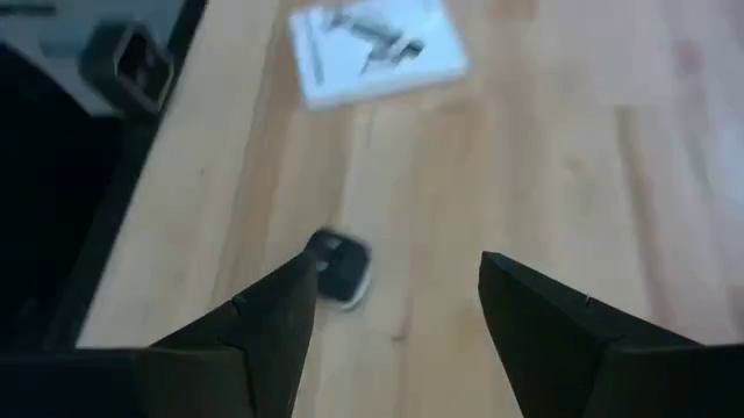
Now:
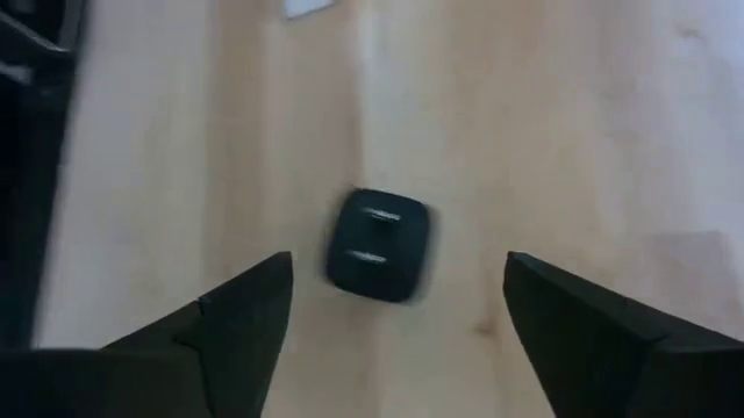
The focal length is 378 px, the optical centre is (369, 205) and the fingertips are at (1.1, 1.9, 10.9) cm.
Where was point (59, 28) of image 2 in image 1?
[156, 98]
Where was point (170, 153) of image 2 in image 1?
[211, 190]
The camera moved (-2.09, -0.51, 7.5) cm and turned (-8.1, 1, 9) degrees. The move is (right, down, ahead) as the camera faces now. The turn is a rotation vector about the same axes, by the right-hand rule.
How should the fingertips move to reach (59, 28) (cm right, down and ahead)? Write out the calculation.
In image 1: (156, 98)
Lens distortion: small
Corrected for the turn = (156, 98) rotated by (8.1, -1, -9) degrees = (118, 74)
Parallax in x = 118 - 59 = 59 px
Pixels from centre = 118 - 369 = -251 px
Depth = (focal length × move right - pixels from centre × move ahead) / parallax = (378 × (-2.09) - (-251) × 7.5) / 59 = (-790.02 - (-1882.5)) / 59 = 1092.48 / 59 = 18.5 cm
Right of the camera ≈ -15.4 cm
Down from the camera ≈ -8.8 cm
From the fingertips = (right, down, depth) - fingertips = (-15.4, -8.8, 18.5) - (1.1, 1.9, 10.9) = (-16.5, -10.7, 7.6) cm
If I closed now, would that point be between the fingertips? no
